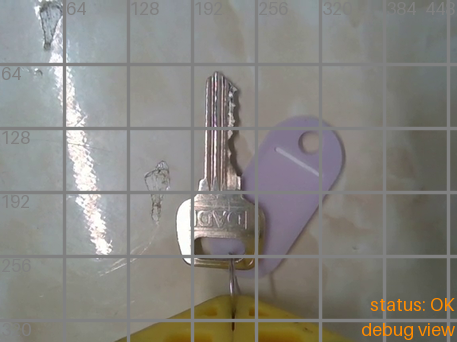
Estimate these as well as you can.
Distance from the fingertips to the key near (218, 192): 36 mm.
